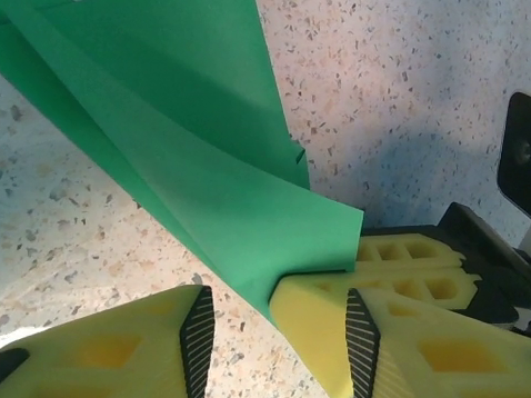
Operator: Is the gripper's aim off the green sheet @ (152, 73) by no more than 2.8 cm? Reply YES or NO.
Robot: NO
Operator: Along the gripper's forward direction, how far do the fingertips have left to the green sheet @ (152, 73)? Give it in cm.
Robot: about 4.8 cm
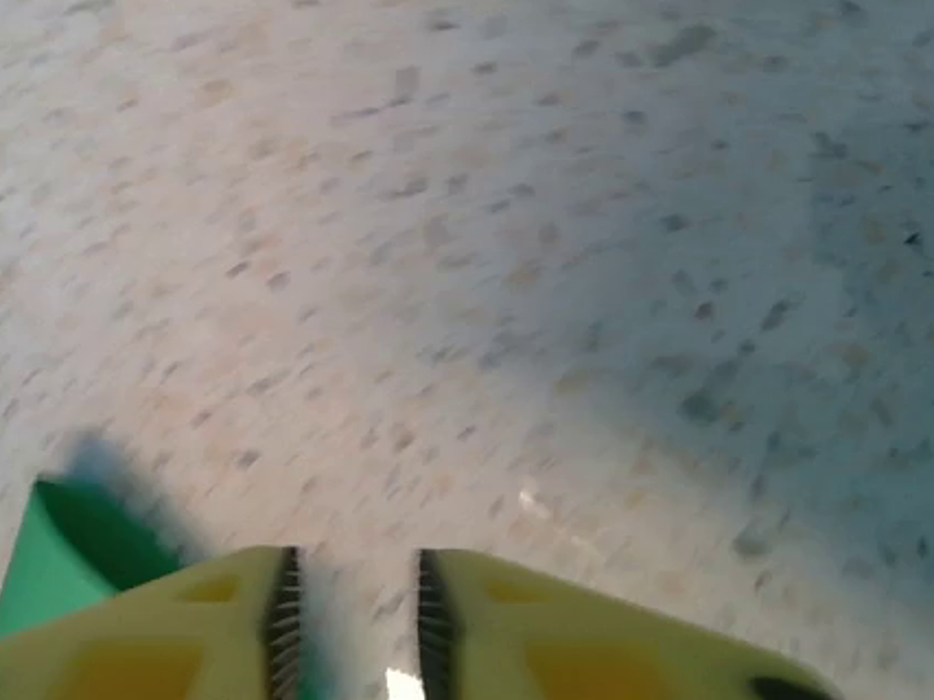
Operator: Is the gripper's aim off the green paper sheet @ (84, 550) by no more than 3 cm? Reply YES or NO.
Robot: NO
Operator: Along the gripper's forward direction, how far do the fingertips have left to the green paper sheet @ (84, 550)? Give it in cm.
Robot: about 4.6 cm
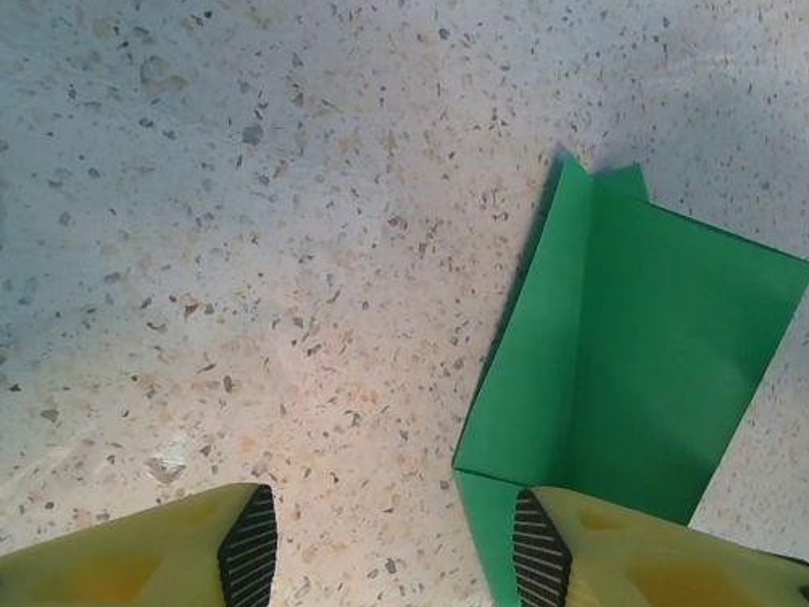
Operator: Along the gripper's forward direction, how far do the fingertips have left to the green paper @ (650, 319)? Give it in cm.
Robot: about 10.8 cm
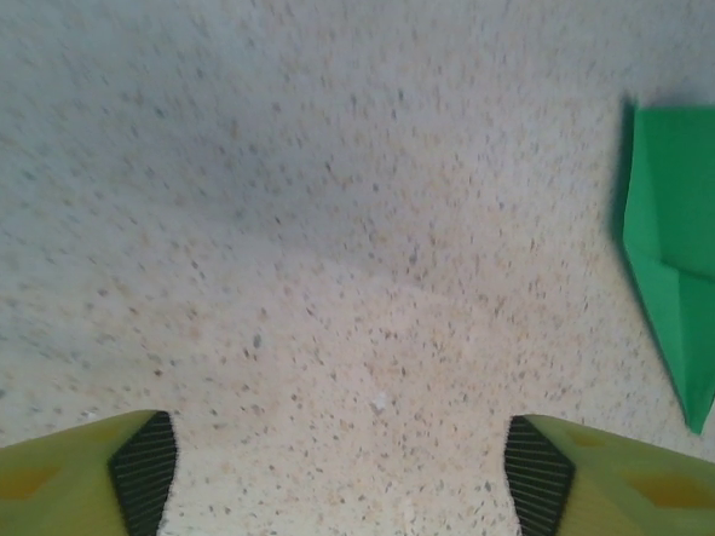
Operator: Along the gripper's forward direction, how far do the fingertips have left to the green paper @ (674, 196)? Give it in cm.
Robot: about 20.0 cm
